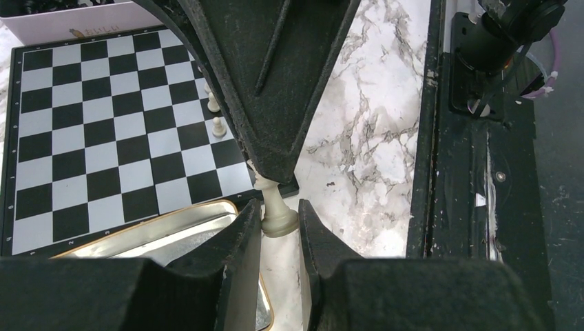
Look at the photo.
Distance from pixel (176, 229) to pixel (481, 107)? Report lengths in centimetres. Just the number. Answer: 39.6
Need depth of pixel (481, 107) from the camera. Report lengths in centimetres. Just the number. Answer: 38.7
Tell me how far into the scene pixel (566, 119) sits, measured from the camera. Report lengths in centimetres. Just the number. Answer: 39.7
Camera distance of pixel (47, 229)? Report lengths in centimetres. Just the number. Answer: 27.7
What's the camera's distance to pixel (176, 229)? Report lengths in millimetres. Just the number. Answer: 283
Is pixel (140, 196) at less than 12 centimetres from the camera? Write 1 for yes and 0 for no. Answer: 0
